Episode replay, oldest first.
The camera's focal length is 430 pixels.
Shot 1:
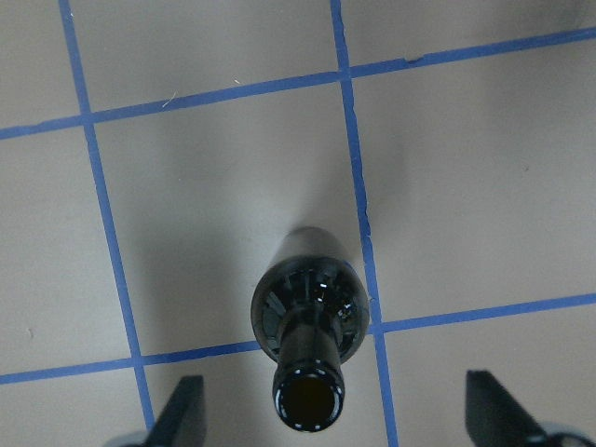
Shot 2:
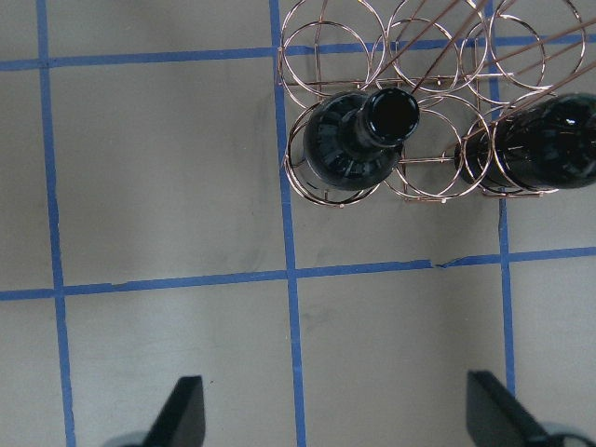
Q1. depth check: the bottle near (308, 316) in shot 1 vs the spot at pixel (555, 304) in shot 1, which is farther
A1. The spot at pixel (555, 304) in shot 1

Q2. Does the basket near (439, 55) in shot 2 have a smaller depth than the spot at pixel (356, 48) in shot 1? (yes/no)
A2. No

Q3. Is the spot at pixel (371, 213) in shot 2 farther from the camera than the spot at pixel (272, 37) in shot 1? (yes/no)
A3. Yes

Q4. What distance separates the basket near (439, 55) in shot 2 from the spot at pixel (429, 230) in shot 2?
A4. About 19.2cm

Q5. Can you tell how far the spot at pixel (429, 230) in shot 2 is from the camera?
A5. About 47.4cm

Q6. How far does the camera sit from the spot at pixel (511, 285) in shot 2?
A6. About 48.0cm

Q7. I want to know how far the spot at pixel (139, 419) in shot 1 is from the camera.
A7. About 43.9cm

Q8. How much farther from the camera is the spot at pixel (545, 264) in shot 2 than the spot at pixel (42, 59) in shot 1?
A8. 8.7cm

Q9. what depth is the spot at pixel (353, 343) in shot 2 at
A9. About 47.1cm

